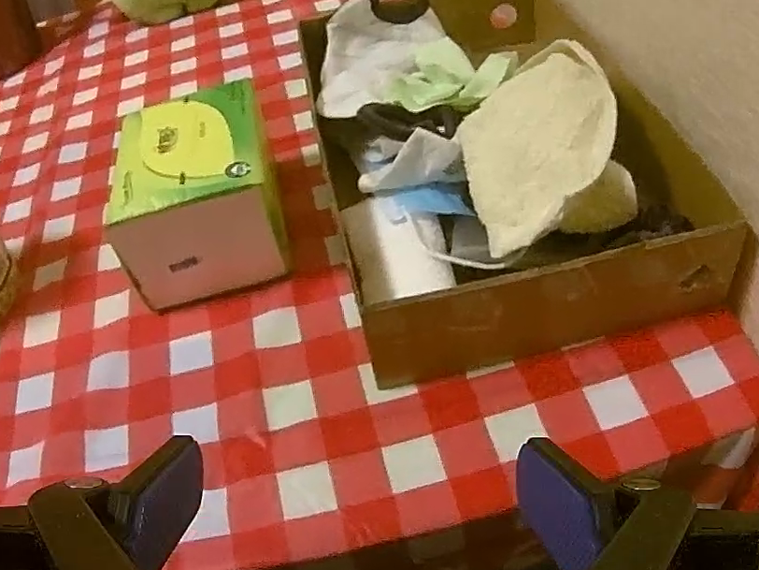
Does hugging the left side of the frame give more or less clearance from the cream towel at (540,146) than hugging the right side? More.
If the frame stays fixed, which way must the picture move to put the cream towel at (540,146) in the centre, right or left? Left.
